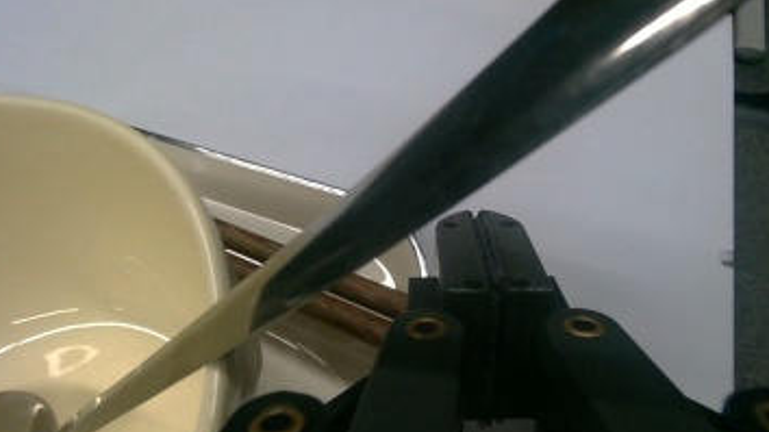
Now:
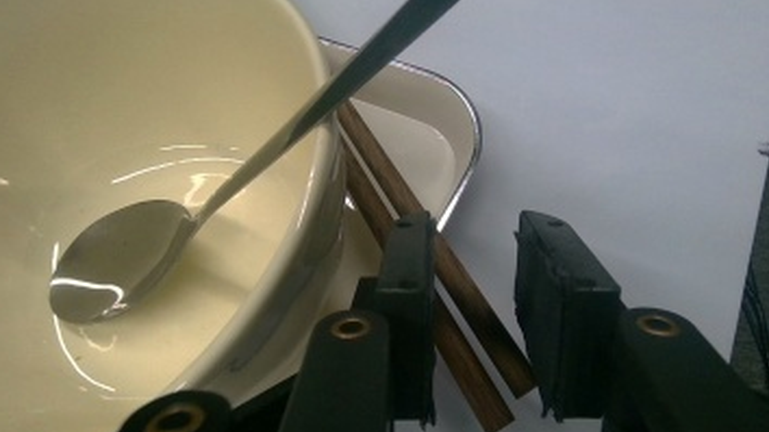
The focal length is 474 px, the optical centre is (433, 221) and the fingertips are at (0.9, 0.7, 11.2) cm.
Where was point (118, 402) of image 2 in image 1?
out of view
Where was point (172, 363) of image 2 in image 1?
out of view
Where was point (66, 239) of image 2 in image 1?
out of view
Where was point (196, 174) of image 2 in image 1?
[56, 350]
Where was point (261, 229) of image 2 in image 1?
[160, 411]
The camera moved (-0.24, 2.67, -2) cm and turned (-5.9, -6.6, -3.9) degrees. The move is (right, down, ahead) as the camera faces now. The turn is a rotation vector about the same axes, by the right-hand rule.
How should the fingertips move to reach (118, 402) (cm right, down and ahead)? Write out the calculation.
Match in image 1: out of view, so can't triangulate
Depth by eye ≈ 12.0 cm
Right of the camera ≈ -8.1 cm
Down from the camera ≈ 4.7 cm
From the fingertips = (right, down, depth) − fingertips = (-8.1, 4.7, 12.0) − (0.9, 0.7, 11.2) = (-9.0, 4.0, 0.8) cm
Between the fingers? no
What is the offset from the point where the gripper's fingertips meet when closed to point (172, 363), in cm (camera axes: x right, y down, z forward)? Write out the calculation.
Match in image 1: out of view, so can't triangulate
Depth by eye ≈ 12.5 cm
Right of the camera = (x − centre x) × depth ÷ focal length = (172 − 433) × 12.5 ÷ 474 = -6.9 cm
Down from the camera = (y − centre y) × depth ÷ focal length = (363 − 221) × 12.5 ÷ 474 = 3.7 cm
From the fingertips = (right, down, depth) − fingertips = (-6.9, 3.7, 12.5) − (0.9, 0.7, 11.2) = (-7.8, 3.0, 1.3) cm
Between the fingers? no
